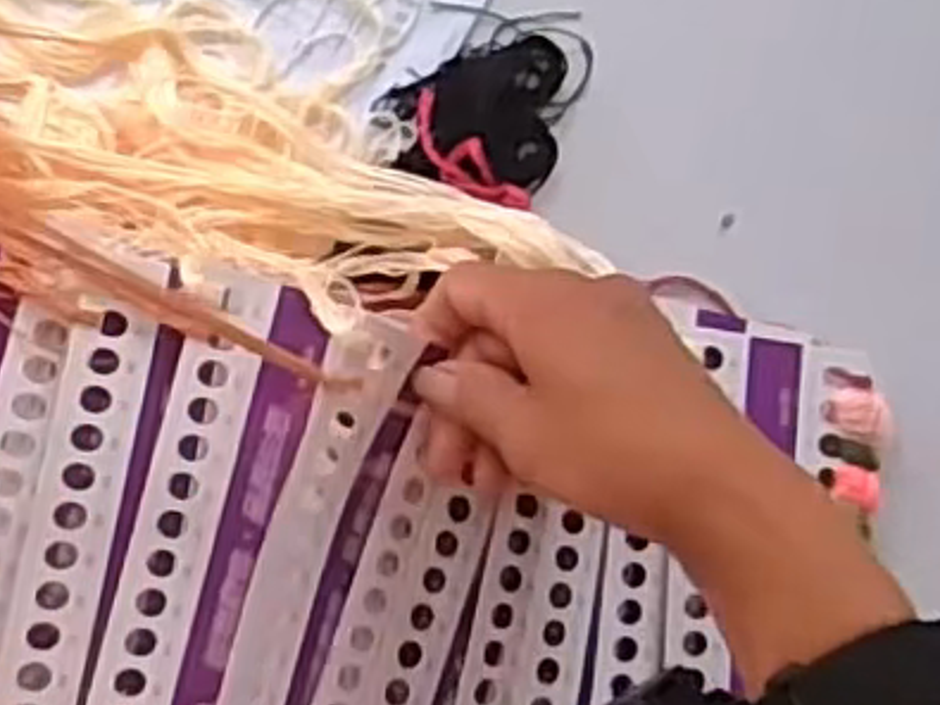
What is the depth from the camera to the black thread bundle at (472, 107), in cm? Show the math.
Edge pixels: (376, 115), (560, 115)
Actual size across the line of sight ≈ 7.7 cm
Size in the image = 560 - 376 = 184 px
Focal length ≈ 1370 px
Depth = focal length × actual size / size in the image = 1370 × 7.7 / 184 = 57.3 cm
